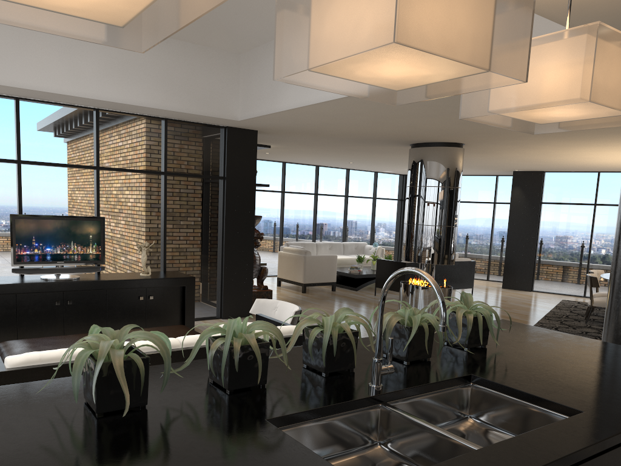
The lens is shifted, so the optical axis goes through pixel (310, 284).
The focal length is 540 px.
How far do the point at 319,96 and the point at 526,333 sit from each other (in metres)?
3.67

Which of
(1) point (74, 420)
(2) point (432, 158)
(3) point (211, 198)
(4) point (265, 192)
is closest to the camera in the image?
(1) point (74, 420)

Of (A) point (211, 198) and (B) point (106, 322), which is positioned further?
(A) point (211, 198)

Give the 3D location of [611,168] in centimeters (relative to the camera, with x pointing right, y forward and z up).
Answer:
(603, 1071, 232)

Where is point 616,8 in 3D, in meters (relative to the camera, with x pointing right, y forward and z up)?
(1.57, 2.74, 1.41)

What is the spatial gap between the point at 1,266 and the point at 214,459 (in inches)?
236

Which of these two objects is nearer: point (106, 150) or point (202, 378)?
point (202, 378)

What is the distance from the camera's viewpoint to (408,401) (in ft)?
5.90

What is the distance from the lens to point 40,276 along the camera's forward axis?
6015 mm

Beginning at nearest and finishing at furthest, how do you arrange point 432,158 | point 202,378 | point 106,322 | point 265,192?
point 202,378 → point 106,322 → point 432,158 → point 265,192

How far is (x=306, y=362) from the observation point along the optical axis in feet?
6.46

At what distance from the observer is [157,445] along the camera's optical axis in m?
1.28

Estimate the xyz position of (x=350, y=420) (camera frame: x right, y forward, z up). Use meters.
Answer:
(0.12, 1.66, -0.42)

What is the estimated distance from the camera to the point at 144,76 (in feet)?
20.2

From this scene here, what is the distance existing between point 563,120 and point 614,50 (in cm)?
48

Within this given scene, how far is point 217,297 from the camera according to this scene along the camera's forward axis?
25.7 feet

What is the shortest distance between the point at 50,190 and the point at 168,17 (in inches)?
228

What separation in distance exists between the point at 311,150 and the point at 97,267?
498cm

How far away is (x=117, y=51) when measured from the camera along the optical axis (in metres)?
5.96

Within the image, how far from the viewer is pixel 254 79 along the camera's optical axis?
655cm

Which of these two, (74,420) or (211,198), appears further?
(211,198)

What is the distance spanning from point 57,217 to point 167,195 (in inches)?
61.7

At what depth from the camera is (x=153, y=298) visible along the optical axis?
21.3 ft
